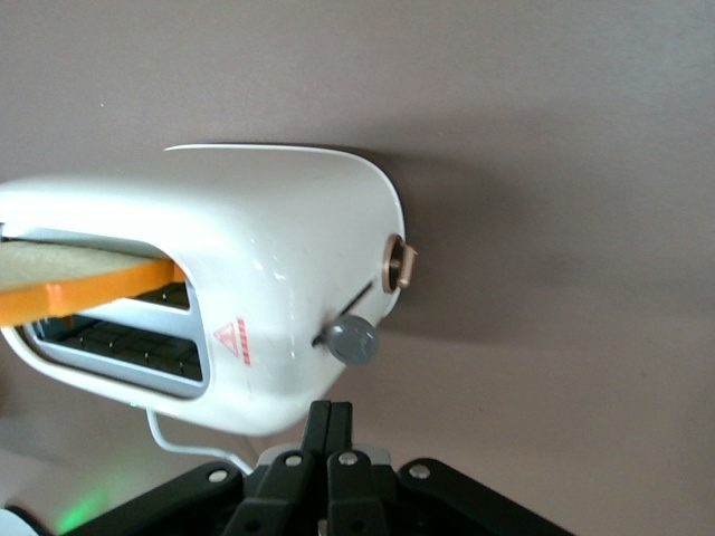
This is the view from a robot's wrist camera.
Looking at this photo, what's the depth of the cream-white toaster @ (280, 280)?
The cream-white toaster @ (280, 280) sits about 18.4 centimetres away.
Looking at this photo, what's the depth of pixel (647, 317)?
Pixel (647, 317) sits about 28.0 centimetres away.
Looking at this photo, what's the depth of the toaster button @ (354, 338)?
The toaster button @ (354, 338) sits about 19.8 centimetres away.
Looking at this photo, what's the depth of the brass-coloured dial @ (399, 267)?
The brass-coloured dial @ (399, 267) sits about 28.3 centimetres away.
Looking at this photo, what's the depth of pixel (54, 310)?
Pixel (54, 310) sits about 16.9 centimetres away.
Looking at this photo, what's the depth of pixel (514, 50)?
Pixel (514, 50) sits about 25.6 centimetres away.
